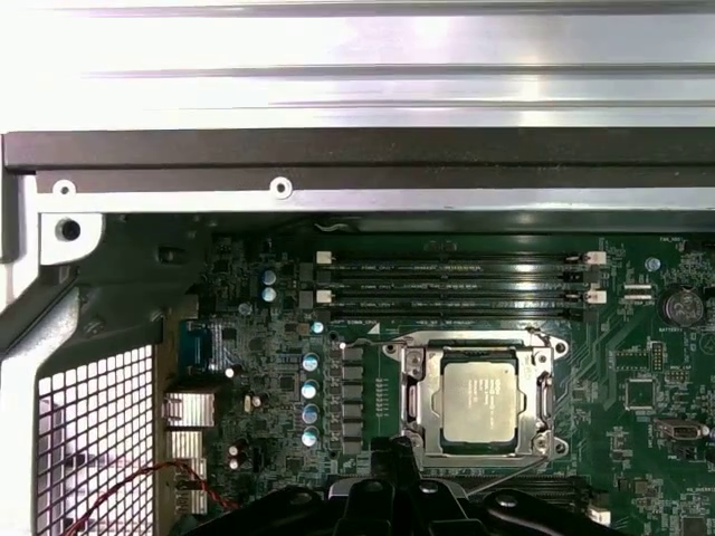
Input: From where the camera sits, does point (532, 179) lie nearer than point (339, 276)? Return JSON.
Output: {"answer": true}
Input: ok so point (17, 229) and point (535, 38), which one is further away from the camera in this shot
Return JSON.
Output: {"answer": "point (535, 38)"}
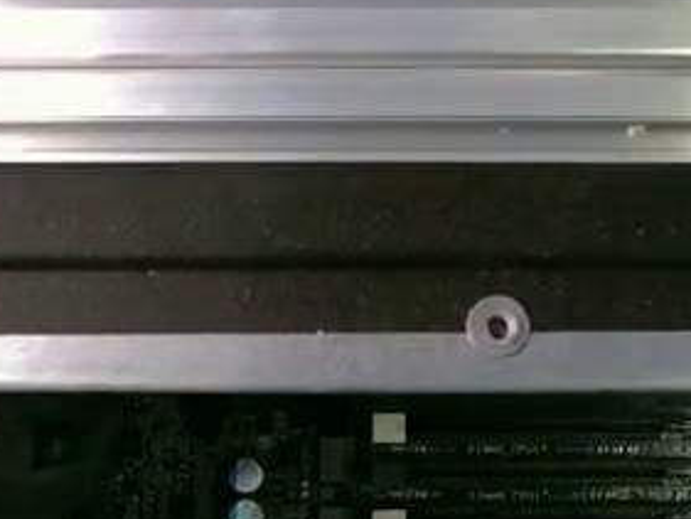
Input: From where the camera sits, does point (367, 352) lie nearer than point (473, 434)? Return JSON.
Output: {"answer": true}
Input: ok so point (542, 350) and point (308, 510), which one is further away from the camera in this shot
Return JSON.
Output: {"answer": "point (308, 510)"}
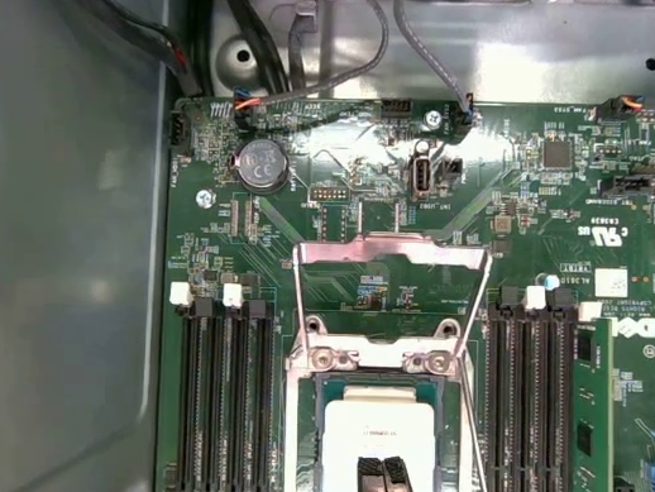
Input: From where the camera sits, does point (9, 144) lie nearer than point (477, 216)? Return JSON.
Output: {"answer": true}
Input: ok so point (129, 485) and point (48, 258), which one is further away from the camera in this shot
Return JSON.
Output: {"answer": "point (129, 485)"}
